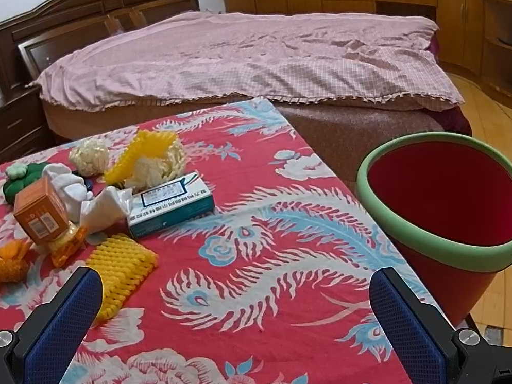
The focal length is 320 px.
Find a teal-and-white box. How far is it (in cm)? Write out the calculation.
Position in the image: (184, 198)
Endpoints: (127, 218), (208, 189)
Apparent size = √((208 - 127)² + (218 - 189)²) = 86 px
Physical size ≈ 8.7 cm
Distance = focal length · physical size / apparent size = 320 · 8.7 / 86 = 32.4 cm
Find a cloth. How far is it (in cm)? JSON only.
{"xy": [355, 68], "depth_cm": 76.9}
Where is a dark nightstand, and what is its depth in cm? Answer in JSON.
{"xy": [12, 128], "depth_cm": 143.2}
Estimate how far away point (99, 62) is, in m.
1.56
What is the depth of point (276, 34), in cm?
152.8
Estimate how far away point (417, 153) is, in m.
0.42
